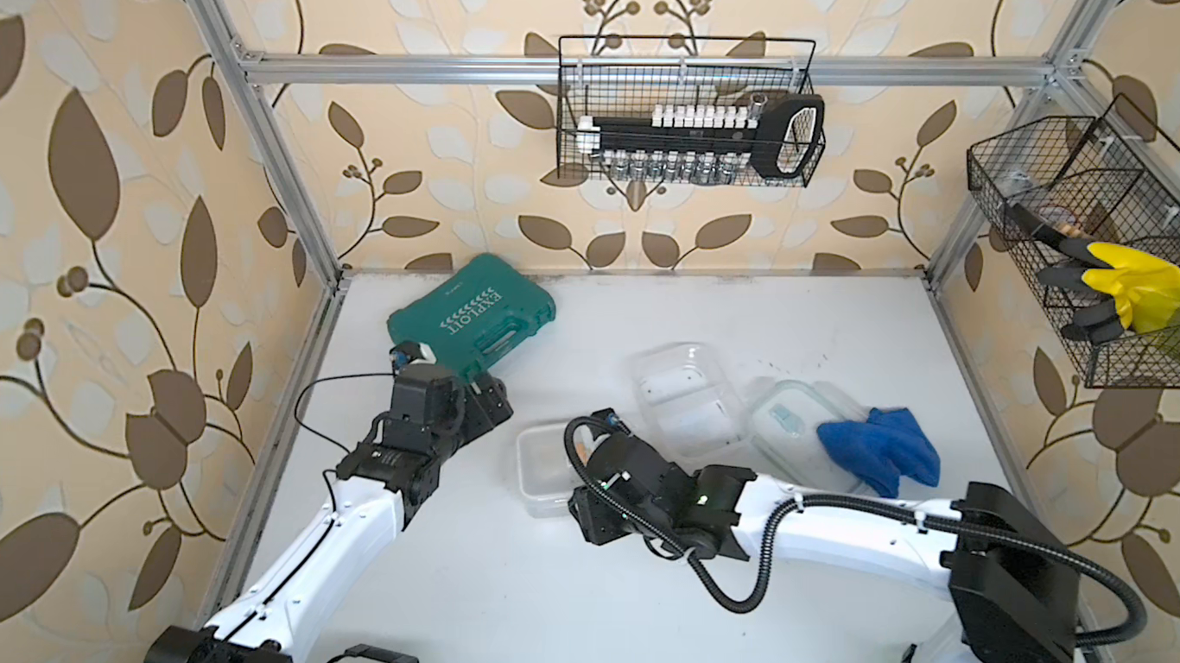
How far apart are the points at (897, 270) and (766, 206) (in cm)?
32.4
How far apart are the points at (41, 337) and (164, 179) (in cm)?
26.9
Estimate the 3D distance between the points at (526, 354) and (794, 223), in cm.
55.1
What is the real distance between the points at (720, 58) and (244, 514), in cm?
99.5
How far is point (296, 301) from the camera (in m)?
1.10
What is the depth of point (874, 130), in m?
1.03
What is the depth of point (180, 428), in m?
0.83
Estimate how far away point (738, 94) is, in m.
0.95
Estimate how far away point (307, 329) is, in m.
1.21
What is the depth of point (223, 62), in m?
0.91
